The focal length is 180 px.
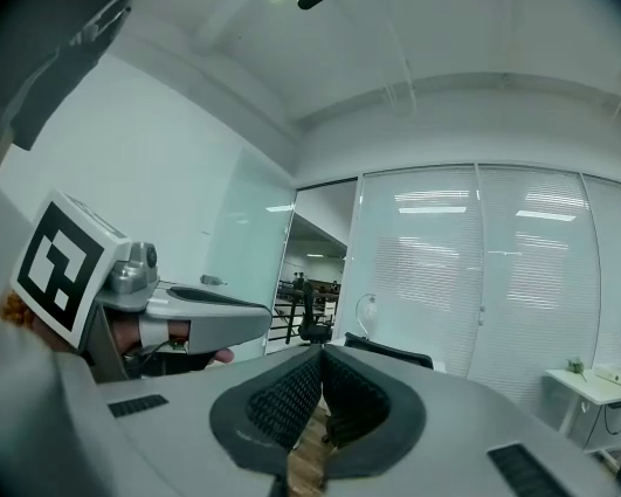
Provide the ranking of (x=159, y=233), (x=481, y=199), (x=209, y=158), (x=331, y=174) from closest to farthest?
(x=481, y=199) < (x=159, y=233) < (x=209, y=158) < (x=331, y=174)

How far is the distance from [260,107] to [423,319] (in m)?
2.73

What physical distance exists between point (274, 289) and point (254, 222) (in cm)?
84.2

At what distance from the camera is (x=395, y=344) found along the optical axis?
1.14m

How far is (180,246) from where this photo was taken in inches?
52.96

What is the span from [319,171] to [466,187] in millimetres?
1548

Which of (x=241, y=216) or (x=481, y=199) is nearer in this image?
(x=481, y=199)

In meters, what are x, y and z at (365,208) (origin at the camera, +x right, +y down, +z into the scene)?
(0.520, -0.382, 1.614)

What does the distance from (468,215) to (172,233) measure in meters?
2.33

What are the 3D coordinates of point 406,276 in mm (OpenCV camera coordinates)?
(734, 213, 1234)

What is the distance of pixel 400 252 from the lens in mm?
1311

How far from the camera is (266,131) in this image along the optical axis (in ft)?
6.49

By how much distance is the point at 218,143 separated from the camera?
1.50 metres

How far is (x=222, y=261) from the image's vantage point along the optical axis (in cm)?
164.2

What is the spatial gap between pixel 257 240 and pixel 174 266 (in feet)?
2.89

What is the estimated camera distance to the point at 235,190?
1694mm

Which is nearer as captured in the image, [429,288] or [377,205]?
[429,288]

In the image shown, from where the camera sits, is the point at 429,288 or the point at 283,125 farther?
the point at 283,125

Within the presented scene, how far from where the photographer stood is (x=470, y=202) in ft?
3.33

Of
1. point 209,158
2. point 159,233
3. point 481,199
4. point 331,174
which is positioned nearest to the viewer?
point 481,199

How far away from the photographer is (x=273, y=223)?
6.809 ft

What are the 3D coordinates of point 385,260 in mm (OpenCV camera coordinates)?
(618, 94, 1381)

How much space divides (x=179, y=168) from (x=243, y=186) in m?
0.65
